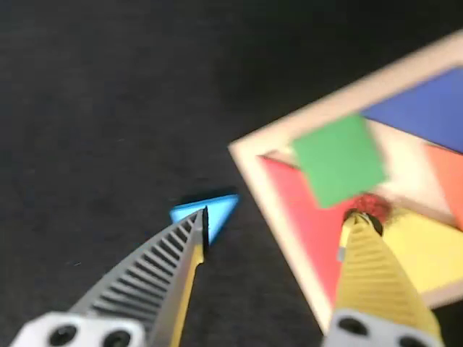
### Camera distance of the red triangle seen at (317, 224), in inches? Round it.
6

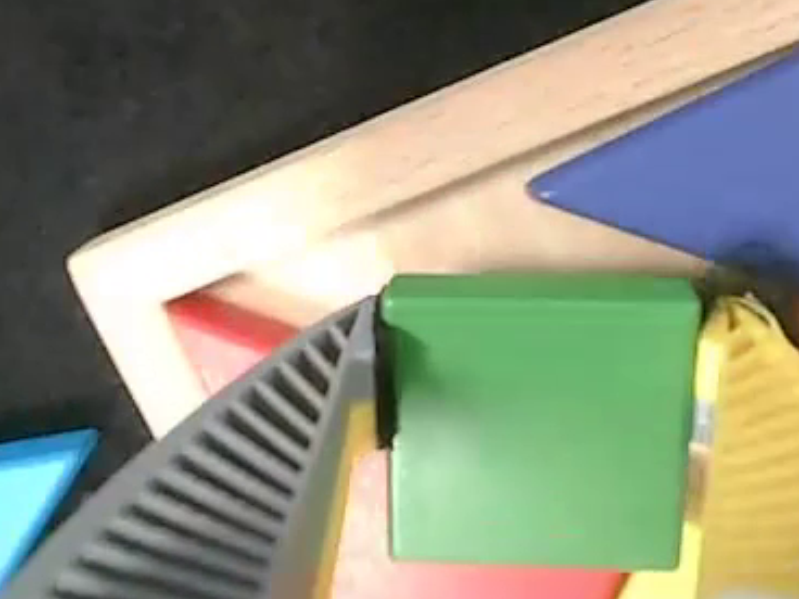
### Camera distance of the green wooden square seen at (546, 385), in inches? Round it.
5

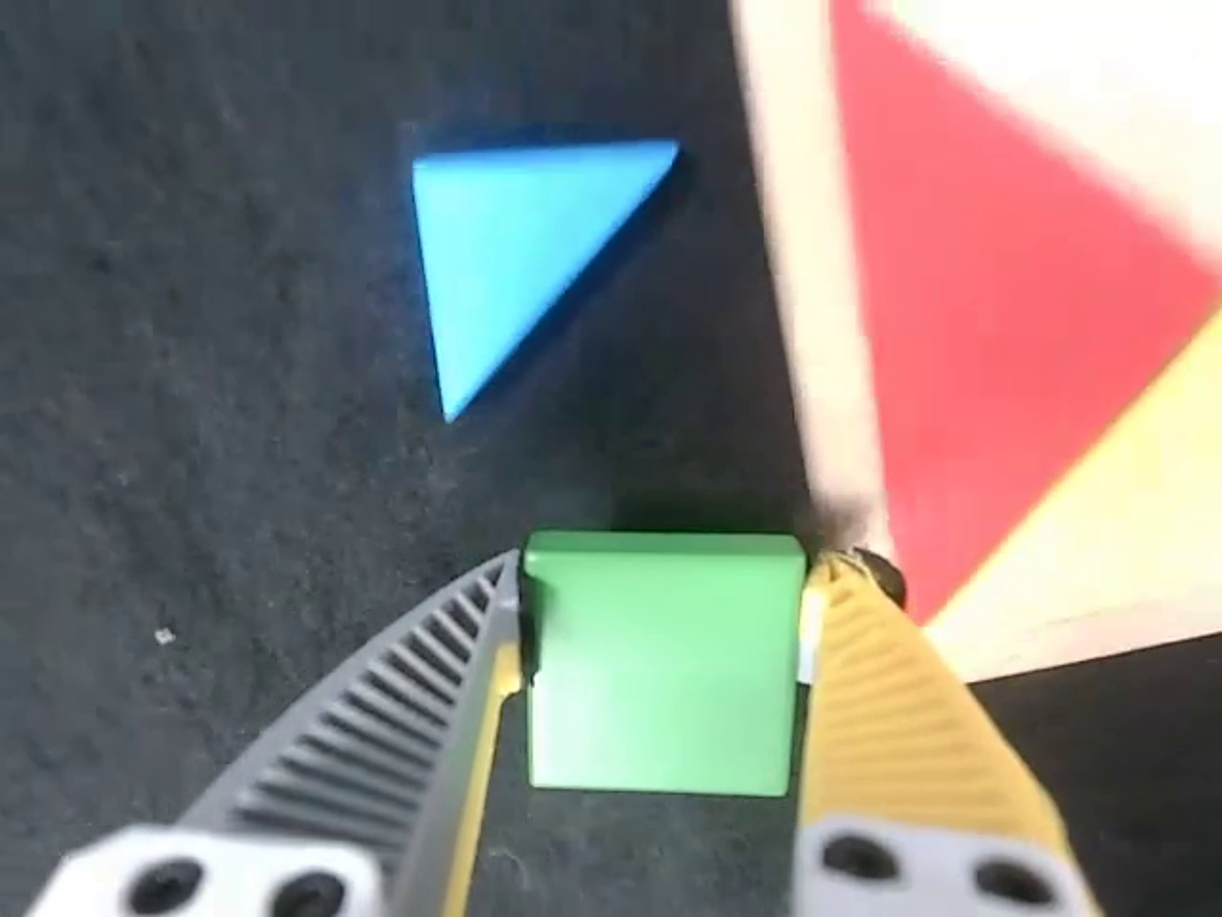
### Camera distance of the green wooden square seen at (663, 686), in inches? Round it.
5

